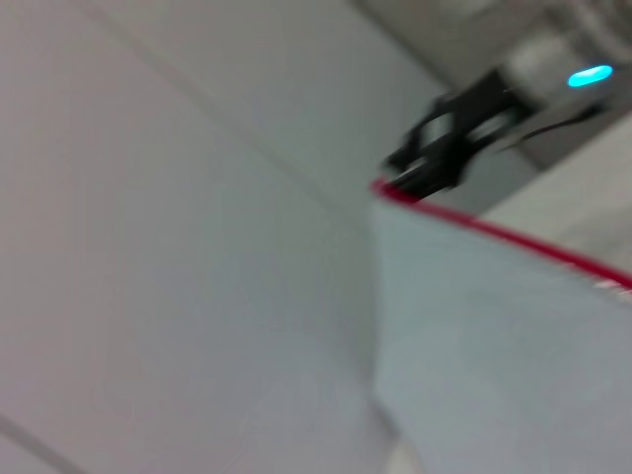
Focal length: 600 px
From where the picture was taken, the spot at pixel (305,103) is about 73.9 cm away.
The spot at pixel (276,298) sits 61.5 cm from the camera.
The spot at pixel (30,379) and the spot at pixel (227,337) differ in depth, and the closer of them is the spot at pixel (30,379).
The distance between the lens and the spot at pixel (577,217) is 59.4 cm.
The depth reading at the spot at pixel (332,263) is 66.7 cm.
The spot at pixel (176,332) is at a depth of 55.3 cm.
